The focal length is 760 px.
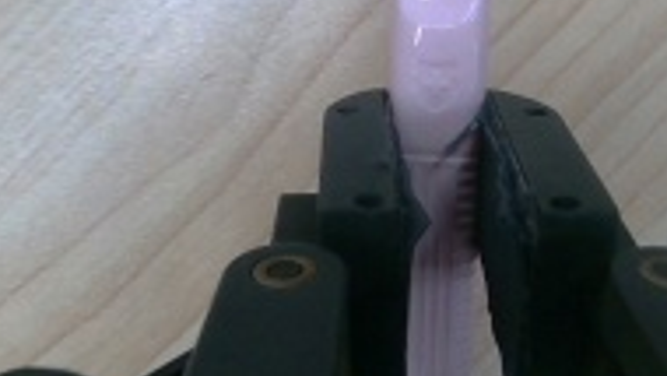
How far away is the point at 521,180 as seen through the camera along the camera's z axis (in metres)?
0.083

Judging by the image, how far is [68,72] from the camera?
140mm

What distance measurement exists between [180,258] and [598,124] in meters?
0.082

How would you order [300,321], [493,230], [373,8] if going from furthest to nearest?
[373,8] → [493,230] → [300,321]

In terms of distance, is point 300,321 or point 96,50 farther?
point 96,50

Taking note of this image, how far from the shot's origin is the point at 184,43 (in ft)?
0.453

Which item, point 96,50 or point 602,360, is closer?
point 602,360

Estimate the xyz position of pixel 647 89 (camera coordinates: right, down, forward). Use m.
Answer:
(0.058, -0.018, 0.137)

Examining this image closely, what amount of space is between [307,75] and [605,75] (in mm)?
55

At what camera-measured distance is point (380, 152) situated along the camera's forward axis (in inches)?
3.54

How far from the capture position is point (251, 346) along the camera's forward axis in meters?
0.067

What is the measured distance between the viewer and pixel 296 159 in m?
0.141

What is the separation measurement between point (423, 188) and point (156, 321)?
71 millimetres

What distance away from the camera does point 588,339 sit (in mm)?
80

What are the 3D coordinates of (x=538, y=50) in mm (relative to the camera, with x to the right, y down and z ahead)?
(38, -25, 136)

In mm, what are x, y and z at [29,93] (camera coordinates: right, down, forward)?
(-54, -17, 141)

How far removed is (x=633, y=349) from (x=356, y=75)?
0.268ft

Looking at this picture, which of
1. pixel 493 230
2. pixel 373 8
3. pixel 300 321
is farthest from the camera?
pixel 373 8

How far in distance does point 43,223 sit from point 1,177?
0.037 feet

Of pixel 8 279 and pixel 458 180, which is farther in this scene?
pixel 8 279

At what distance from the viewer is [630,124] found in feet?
0.453

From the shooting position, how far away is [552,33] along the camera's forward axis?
5.33 inches

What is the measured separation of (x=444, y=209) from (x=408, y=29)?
24 millimetres
